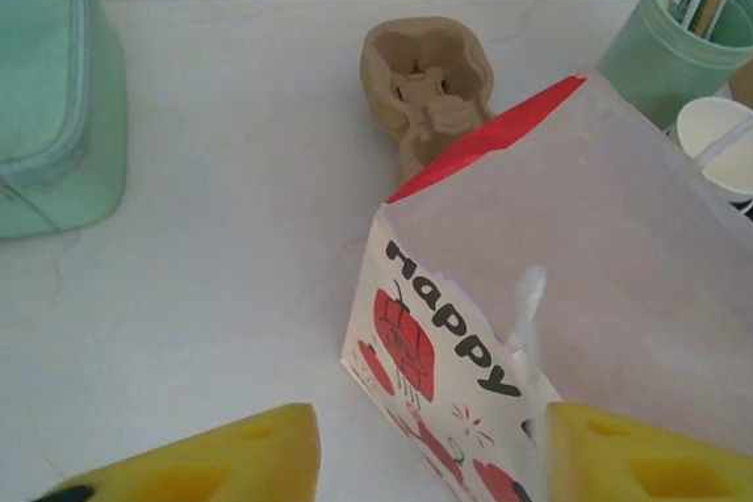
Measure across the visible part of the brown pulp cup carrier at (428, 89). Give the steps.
True size ≈ 11.0 cm
Edge pixels: (371, 111), (489, 67)
Size in the image = √((489 - 371)² + (111 - 67)²) = 126 px
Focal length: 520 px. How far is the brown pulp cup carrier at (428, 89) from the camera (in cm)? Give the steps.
Depth = focal length · true size / size in the image = 520 · 11.0 / 126 = 45.4 cm
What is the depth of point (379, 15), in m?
0.562
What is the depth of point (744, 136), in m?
0.393
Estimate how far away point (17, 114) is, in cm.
34.7
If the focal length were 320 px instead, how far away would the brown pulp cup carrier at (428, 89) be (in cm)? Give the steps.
Depth = focal length · true size / size in the image = 320 · 11.0 / 126 = 27.9 cm
